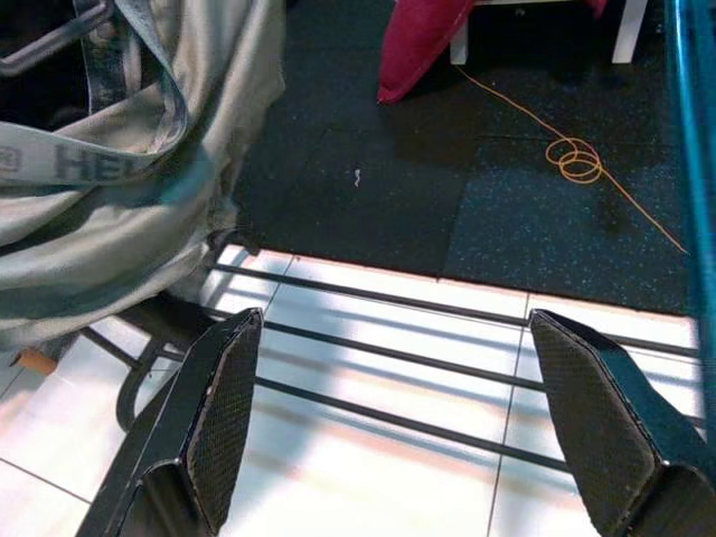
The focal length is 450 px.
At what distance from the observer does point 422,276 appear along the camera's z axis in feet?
2.922

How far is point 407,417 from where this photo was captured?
746mm

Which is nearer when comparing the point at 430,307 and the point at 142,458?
the point at 142,458

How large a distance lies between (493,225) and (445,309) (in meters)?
0.212

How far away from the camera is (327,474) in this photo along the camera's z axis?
0.725m

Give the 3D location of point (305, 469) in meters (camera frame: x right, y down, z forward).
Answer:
(-0.084, 0.344, 0.735)

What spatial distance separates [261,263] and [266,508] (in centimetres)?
47.9

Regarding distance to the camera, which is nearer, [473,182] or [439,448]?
[439,448]

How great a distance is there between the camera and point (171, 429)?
7.1 cm

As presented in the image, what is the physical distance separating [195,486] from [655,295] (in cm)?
87.7

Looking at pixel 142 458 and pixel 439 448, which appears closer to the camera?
pixel 142 458

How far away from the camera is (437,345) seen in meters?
0.806

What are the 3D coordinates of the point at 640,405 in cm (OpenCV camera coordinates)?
(4.6, 2.4, 7.4)

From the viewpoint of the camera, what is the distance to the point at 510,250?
0.879 metres

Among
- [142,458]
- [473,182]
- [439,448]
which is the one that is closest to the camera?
[142,458]

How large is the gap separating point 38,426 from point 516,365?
906 mm

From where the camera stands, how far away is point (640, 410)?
73 millimetres

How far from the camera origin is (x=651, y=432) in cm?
7.0

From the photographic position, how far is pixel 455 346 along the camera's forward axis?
79.8cm

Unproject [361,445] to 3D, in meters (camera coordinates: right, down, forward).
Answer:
(0.007, 0.307, 0.738)

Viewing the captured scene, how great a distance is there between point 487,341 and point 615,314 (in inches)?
8.65

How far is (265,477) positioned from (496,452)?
37.1 cm

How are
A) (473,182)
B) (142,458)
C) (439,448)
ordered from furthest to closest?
(473,182) > (439,448) > (142,458)
